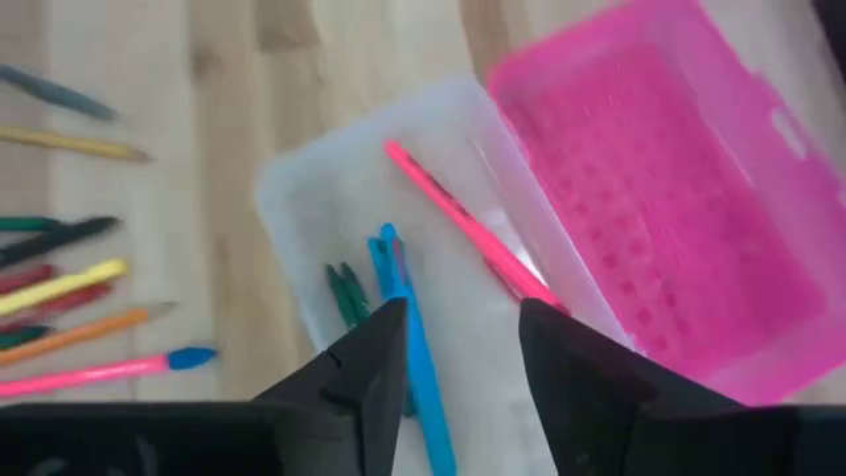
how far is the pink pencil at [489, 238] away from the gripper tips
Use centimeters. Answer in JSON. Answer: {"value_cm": 12.8}
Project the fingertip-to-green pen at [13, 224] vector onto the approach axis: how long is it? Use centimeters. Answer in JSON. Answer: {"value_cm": 13.4}
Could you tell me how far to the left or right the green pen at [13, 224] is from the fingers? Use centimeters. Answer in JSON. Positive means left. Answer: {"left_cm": 24.6}
